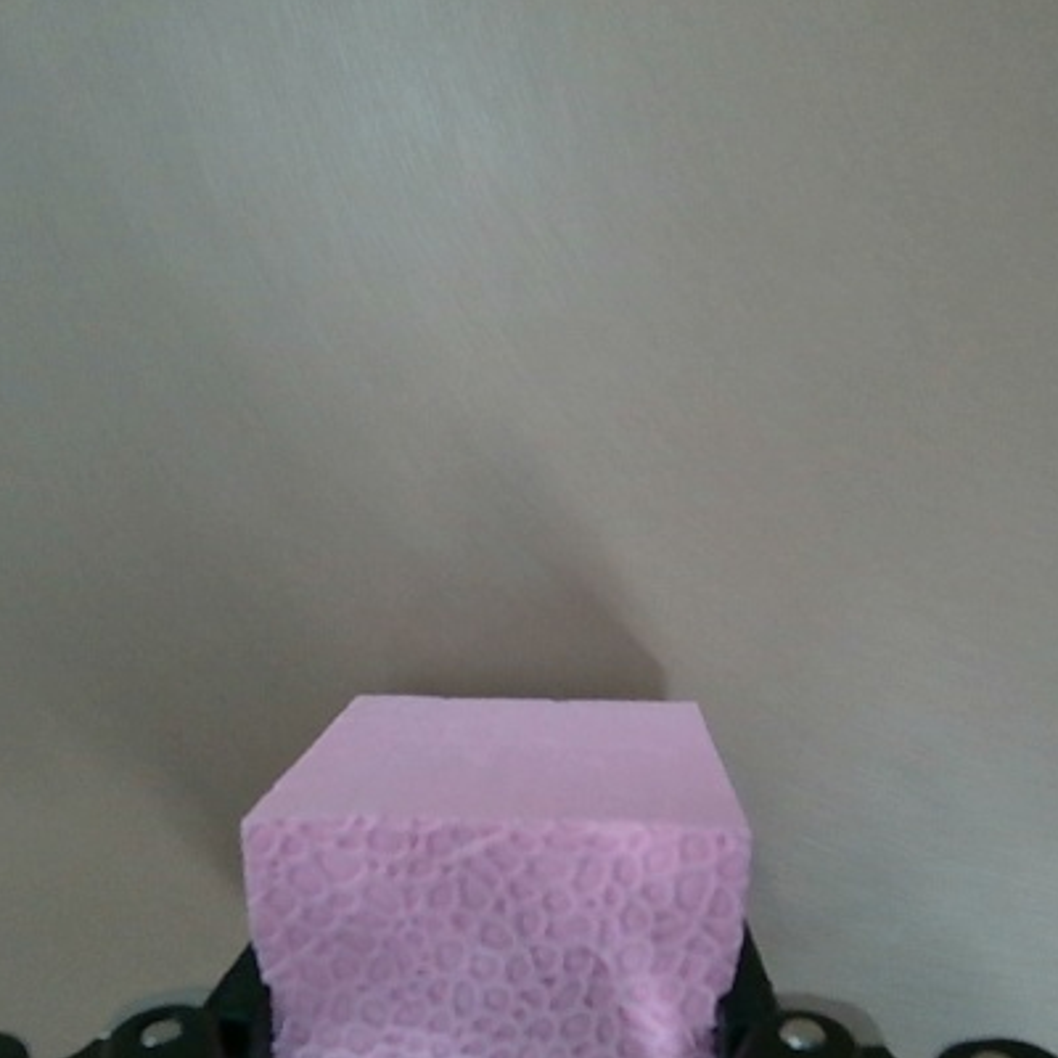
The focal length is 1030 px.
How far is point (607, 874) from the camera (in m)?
0.12
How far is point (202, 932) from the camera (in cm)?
19.2
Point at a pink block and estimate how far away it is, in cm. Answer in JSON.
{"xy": [498, 887], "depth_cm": 12.0}
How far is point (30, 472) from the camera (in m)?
0.18
